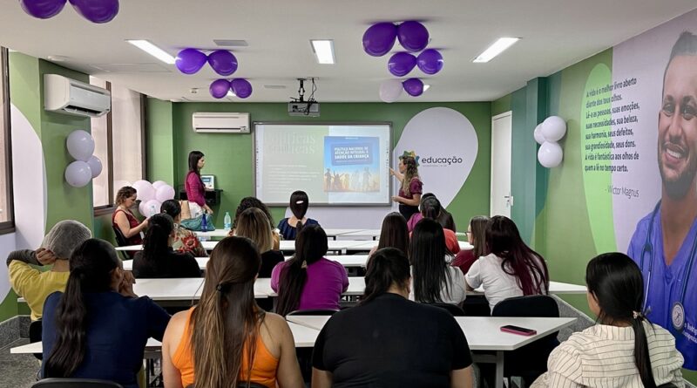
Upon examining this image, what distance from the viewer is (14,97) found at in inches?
218

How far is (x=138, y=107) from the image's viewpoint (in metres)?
9.04

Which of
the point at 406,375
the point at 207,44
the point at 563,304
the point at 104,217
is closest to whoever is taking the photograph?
the point at 406,375

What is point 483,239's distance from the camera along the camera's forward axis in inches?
160

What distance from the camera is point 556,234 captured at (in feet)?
21.6

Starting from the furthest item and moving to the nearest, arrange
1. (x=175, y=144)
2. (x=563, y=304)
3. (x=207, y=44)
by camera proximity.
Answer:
(x=175, y=144) > (x=563, y=304) > (x=207, y=44)

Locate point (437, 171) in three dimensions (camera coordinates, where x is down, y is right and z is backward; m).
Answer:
(-0.38, 1.49, -9.59)

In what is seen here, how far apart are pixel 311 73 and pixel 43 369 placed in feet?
16.4

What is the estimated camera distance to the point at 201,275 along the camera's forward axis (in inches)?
177

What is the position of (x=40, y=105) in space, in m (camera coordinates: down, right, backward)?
(-0.86, -2.99, -5.59)

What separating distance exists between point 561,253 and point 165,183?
19.5 feet

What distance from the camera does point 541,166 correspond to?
6.98 metres

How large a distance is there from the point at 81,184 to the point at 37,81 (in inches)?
43.5

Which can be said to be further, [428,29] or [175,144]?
[175,144]

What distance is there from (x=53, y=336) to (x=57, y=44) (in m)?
3.64

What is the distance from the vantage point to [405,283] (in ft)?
6.63

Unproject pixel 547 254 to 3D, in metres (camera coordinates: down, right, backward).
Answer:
(0.72, 2.38, -6.89)

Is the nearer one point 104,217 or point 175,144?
point 104,217

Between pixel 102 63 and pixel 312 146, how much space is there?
413 cm

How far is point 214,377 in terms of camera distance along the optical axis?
185 cm

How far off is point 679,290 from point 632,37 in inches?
83.1

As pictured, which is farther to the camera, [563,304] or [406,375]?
[563,304]

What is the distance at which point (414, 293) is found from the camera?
3.21m
